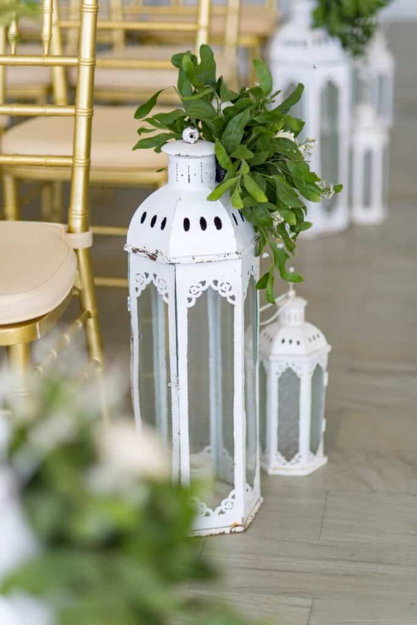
<question>distance camera the ivory chair cushion @ [148, 75]
(in feet) Number only.</question>
<answer>11.8</answer>
<question>Say which is nearer to the lens: the spot at pixel [322, 132] or the spot at pixel [27, 273].</question>
<answer>spot at pixel [27, 273]</answer>
<question>How far does the greenery arrangement @ [245, 152] lie from the point of view of this shot in feet? Number only.</question>
<answer>7.5</answer>
<question>Tell me the distance from the viewpoint to the spot at pixel [228, 428]. (in feet) Number only.</question>
<answer>8.3</answer>
<question>How far does the greenery arrangement @ [245, 152] sit from the ivory chair cushion @ [148, 75] in feet? Number only.</question>
<answer>4.5</answer>
<question>What's the depth to the spot at pixel [221, 135] in feet? Number only.</question>
<answer>7.7</answer>
<question>Distance of the spot at pixel [322, 132] relative to the spot at pixel [228, 428] in feet? Number only.</question>
<answer>6.2</answer>
